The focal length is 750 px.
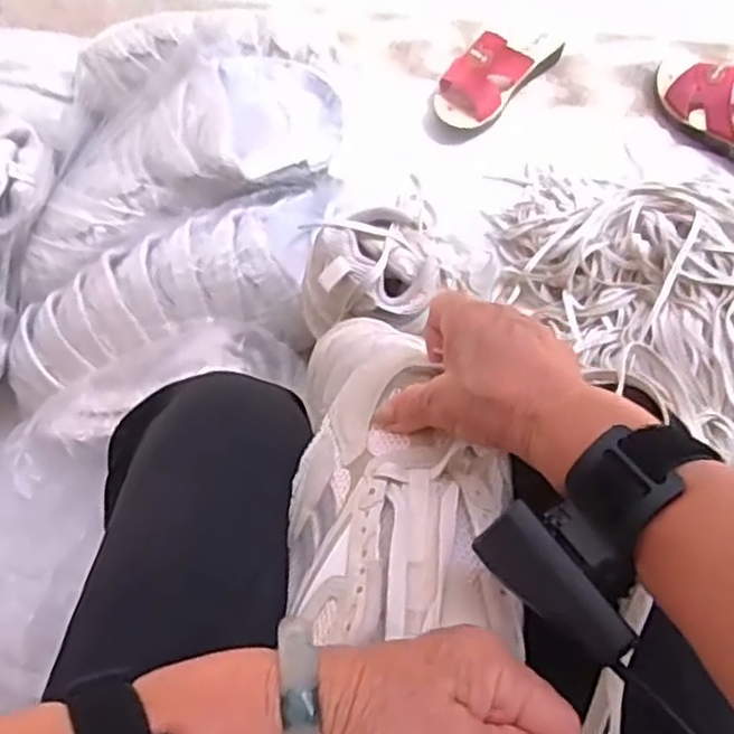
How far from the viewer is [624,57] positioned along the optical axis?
106.0cm

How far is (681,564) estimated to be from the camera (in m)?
0.26

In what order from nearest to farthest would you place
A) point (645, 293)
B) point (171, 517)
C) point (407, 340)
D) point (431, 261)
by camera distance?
1. point (171, 517)
2. point (407, 340)
3. point (431, 261)
4. point (645, 293)

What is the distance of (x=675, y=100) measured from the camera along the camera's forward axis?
994mm

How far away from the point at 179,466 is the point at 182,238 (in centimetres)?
42.2

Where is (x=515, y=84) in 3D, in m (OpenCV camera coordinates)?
(0.201, -0.383, 1.022)

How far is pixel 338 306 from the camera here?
0.65 meters

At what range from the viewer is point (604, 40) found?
3.599 ft

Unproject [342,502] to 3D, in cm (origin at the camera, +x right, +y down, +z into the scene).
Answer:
(-1.2, 7.0, 39.0)

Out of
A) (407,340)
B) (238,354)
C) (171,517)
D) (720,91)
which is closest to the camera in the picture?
(171,517)

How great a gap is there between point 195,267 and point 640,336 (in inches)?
19.04

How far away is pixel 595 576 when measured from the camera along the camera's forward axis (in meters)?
0.30

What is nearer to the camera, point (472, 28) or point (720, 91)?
point (720, 91)

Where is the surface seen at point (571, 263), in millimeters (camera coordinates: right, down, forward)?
(235, -119, 866)

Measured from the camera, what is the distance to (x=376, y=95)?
1012 mm

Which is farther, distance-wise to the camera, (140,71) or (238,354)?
(140,71)

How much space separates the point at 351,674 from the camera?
0.26 metres

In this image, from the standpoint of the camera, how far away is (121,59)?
89.9 centimetres

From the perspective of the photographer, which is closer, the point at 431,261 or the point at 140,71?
the point at 431,261

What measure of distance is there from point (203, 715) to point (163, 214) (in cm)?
64.4

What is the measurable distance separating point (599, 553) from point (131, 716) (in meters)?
0.18

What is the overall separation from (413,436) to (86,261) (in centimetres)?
51.0

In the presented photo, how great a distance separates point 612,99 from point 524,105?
0.12 meters
